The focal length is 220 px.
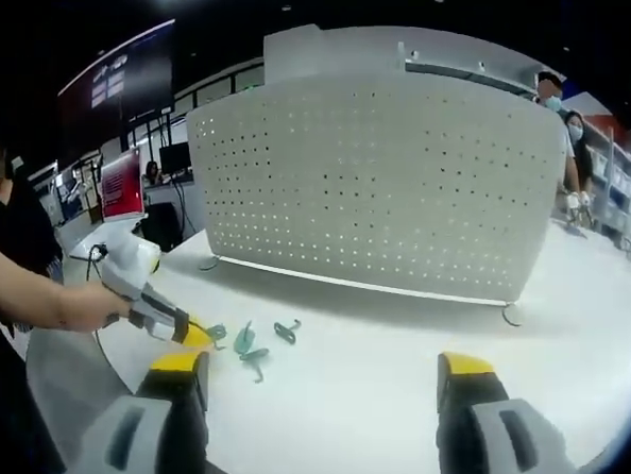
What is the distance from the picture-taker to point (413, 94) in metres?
0.244

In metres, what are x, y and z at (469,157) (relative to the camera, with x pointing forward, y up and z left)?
(0.252, 0.117, -0.218)

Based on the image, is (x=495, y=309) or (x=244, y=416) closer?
(x=244, y=416)

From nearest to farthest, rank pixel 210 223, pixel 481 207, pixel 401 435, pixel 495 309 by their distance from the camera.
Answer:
pixel 401 435 < pixel 481 207 < pixel 495 309 < pixel 210 223

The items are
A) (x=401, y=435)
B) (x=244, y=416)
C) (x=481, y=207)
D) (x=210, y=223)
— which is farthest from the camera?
(x=210, y=223)

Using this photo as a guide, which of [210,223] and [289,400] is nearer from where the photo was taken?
[289,400]

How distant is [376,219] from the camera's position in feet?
1.147

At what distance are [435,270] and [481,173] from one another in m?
0.183

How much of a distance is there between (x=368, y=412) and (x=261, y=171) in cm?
40.7

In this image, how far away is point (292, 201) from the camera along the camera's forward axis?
391mm

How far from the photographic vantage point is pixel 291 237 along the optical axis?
1.403ft

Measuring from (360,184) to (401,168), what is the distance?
6.8 cm

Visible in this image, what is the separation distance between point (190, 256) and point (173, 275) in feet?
0.305

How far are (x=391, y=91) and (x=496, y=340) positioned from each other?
41.9 centimetres

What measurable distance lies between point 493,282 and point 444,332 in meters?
0.138

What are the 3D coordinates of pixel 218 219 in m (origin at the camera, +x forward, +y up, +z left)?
(0.483, 0.042, 0.224)

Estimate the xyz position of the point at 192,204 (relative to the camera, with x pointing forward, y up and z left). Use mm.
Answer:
(2219, 377, 1363)

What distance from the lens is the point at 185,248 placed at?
62.0 cm

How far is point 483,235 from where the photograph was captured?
28.8 centimetres

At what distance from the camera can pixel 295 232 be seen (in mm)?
419

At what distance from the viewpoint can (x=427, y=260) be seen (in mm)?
346

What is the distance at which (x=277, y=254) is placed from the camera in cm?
46.0

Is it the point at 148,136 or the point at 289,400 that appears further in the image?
the point at 148,136
